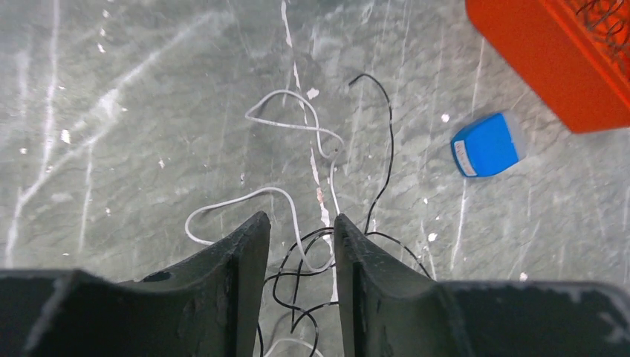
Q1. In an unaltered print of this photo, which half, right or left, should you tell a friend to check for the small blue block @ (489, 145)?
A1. right

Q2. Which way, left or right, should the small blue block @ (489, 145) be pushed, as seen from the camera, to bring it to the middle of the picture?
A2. left

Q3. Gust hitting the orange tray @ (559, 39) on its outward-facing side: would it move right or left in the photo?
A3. left

